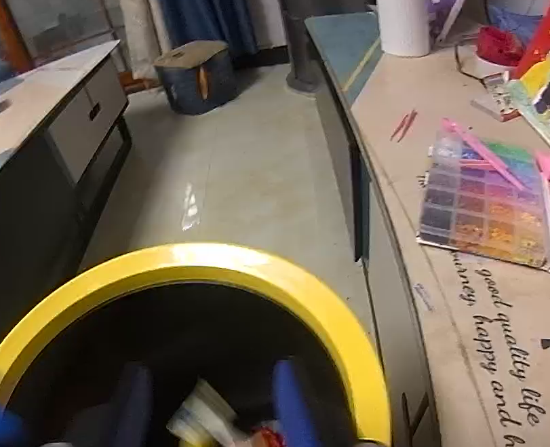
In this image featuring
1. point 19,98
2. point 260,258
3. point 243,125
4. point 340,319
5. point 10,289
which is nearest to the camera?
point 340,319

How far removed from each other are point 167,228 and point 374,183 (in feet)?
2.673

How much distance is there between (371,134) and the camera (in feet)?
1.770

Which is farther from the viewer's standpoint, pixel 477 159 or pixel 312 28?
pixel 312 28

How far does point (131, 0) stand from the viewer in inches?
64.37

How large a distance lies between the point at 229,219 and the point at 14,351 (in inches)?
35.70

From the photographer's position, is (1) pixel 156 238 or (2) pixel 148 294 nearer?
(2) pixel 148 294

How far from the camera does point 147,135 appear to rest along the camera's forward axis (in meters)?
1.641

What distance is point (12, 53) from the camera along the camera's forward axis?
1960mm

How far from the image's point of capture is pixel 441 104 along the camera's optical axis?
58.7 cm

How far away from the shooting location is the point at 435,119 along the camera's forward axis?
1.815 feet

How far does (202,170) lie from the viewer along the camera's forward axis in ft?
4.474

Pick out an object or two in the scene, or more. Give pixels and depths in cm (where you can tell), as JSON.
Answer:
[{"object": "tiled floor", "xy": [241, 182], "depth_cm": 127.4}, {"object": "yellow-rimmed bin", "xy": [357, 336], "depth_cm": 21.9}, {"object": "white vase", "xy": [399, 6], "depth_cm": 69.3}, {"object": "low desk", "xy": [45, 109], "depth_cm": 94.6}, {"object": "clear bead box", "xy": [487, 203]}]

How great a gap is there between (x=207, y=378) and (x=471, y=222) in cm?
27.6

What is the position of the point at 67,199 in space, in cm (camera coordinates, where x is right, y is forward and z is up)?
(-56.2, 104.6, 7.9)

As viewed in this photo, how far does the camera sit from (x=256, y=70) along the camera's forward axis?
6.468 ft

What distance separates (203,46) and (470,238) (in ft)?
5.351

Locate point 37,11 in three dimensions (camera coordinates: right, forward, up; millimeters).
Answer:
(-1300, 1928, 1296)
